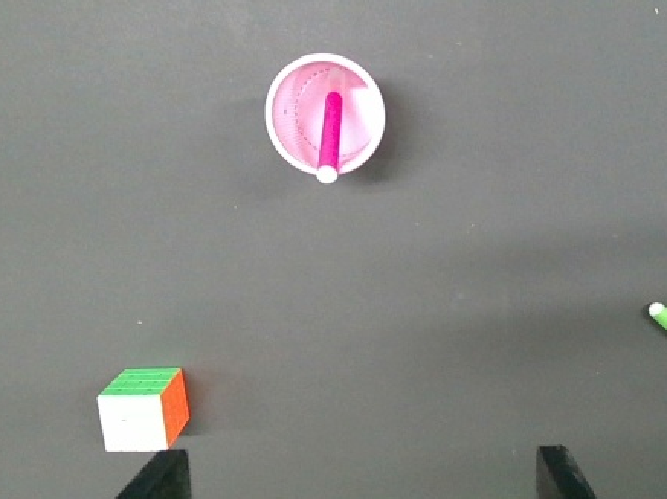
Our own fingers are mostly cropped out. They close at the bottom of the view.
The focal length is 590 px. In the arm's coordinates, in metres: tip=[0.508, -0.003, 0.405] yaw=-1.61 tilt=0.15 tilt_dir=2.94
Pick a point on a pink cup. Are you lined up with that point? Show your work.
Pink cup: at (365, 118)
Where the gripper would land: (402, 226)
Gap right in the picture ≈ -0.031 m
Gap up in the picture ≈ 0.101 m
Picture right, in the arm's axes = (cos(yaw), sin(yaw)) = (cos(-1.61), sin(-1.61)) = (-0.039, -0.999)
Picture up, in the arm's axes = (-sin(yaw), cos(yaw)) = (0.999, -0.039)
Move = gap right * picture right + gap up * picture up = -0.031 * (-0.039, -0.999) + 0.101 * (0.999, -0.039) = (0.102, 0.027) m
Goal = tip + move = (0.508, -0.003) + (0.102, 0.027) = (0.610, 0.024) m
Length of the move = sqrt(0.102^2 + 0.027^2) = 0.106 m
Lined up (within 0.02 m)? 0.106 >= 0.02, so no
